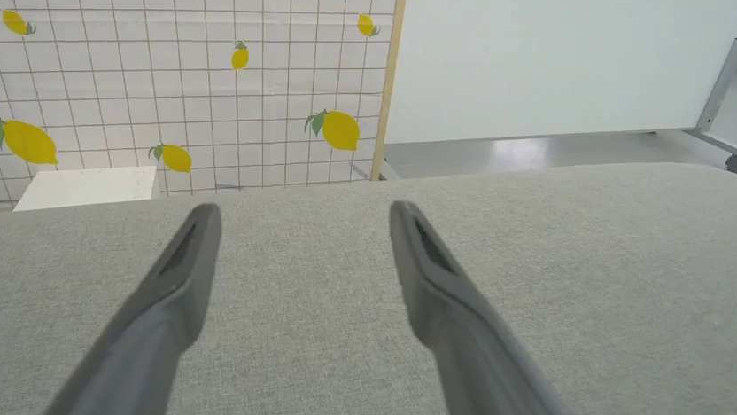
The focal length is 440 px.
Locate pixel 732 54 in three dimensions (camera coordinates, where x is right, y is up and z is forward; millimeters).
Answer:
(1048, 445, 1396)

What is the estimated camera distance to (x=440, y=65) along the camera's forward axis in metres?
1.10

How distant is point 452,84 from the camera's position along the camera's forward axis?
3.762ft

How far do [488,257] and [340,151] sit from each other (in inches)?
25.84

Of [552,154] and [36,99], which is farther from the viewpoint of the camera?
[552,154]

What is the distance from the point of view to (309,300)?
26.8cm

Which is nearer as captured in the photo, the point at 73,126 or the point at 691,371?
the point at 691,371

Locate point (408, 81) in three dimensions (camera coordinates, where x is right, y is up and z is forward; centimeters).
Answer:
(9.6, 31.3, 109.5)

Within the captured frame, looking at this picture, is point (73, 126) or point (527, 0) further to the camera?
point (527, 0)

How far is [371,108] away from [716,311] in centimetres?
69.7

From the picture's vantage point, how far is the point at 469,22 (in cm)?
106.6

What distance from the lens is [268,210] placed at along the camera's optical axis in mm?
349

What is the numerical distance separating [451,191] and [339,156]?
562mm

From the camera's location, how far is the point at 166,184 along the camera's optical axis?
2.772ft

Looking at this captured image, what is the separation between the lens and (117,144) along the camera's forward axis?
0.77m

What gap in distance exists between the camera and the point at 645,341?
27.7cm

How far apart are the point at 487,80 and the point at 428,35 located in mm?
221

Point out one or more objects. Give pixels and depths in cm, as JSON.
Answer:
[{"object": "lemon-patterned grid wall", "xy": [78, 60], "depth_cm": 66.3}, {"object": "white box", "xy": [87, 188], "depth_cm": 72.3}]
